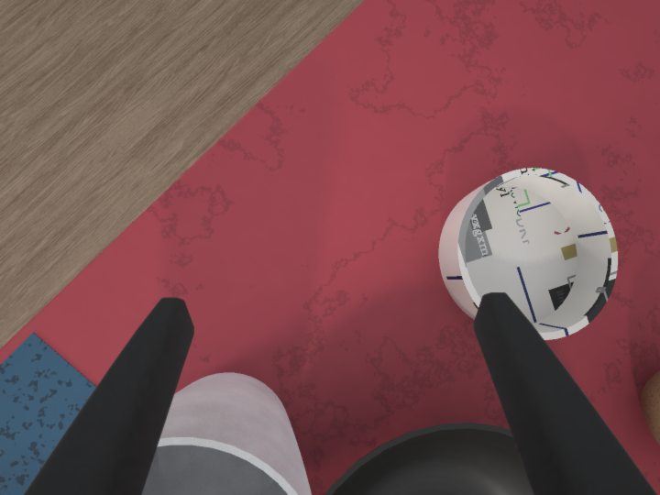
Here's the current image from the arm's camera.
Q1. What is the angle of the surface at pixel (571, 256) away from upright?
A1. 90°.

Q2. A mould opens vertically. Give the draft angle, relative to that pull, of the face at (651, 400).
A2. 30°.

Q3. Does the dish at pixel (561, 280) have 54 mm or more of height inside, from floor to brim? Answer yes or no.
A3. No.

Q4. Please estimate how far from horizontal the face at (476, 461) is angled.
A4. 37°.

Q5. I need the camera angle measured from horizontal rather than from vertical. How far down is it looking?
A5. 81°.

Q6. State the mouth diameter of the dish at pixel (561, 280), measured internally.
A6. 93 mm.

